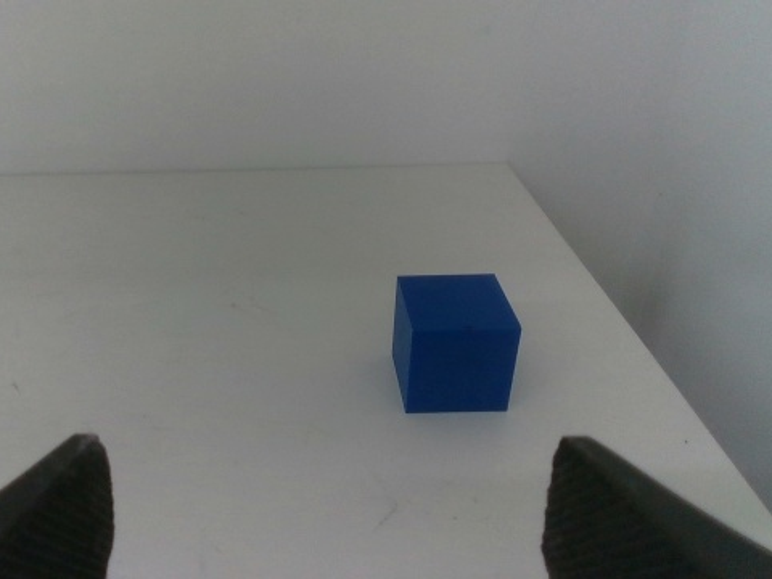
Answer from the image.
Operator: left or right for the blue cube
Robot: right
Operator: What's the depth of the blue cube in this frame?
Robot: approximately 34.1 cm
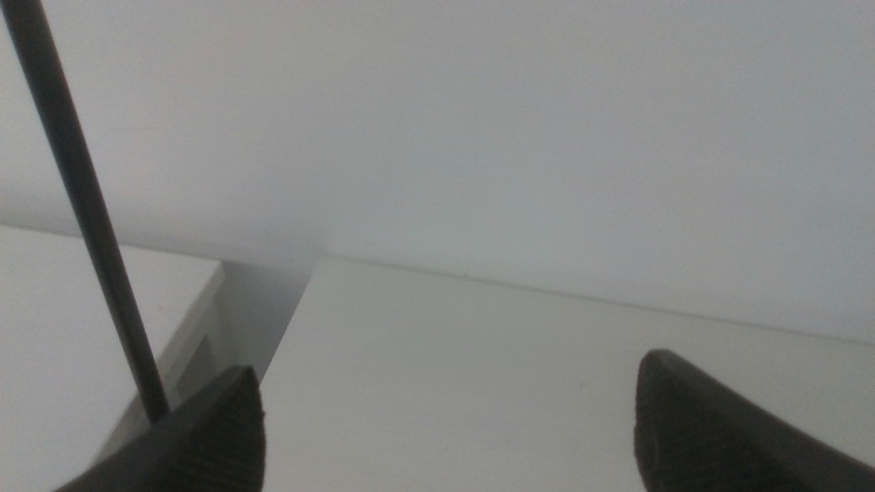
Operator: left or right for the thin dark rod at pixel (82, 205)
Robot: left
Operator: What's the depth of the thin dark rod at pixel (82, 205) in this frame?
Robot: approximately 37.8 cm
